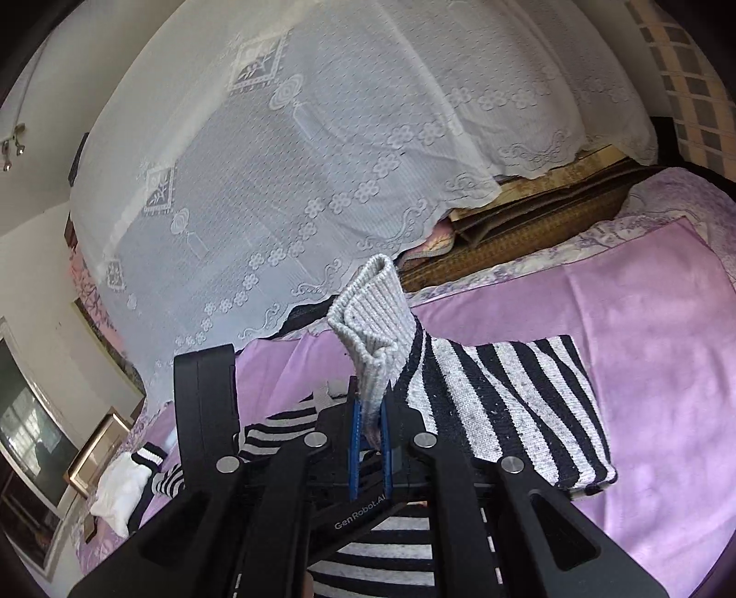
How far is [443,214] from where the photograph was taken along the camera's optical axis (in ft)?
1.581

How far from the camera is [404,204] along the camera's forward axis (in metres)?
0.494

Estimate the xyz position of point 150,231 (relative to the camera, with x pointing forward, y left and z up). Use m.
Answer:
(0.641, 0.668, 0.248)

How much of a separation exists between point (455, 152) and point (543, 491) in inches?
18.54

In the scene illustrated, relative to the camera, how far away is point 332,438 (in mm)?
83

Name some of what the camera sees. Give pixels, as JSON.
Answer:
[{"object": "plain grey ribbed cuff", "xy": [372, 322]}]

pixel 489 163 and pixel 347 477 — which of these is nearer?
pixel 347 477

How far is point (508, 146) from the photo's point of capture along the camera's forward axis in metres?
0.382

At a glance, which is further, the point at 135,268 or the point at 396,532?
the point at 135,268

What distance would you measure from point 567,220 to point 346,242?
45.3 centimetres

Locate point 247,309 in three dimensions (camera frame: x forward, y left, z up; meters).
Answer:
(0.718, 0.332, 0.010)

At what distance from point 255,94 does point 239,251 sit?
15.34 inches

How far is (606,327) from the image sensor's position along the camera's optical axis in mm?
217

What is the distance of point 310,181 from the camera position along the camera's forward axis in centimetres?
52.1

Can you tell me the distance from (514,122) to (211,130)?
652 mm

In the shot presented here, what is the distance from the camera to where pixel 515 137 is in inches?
14.53

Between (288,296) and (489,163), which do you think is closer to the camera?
(489,163)

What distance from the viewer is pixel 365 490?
0.315 feet
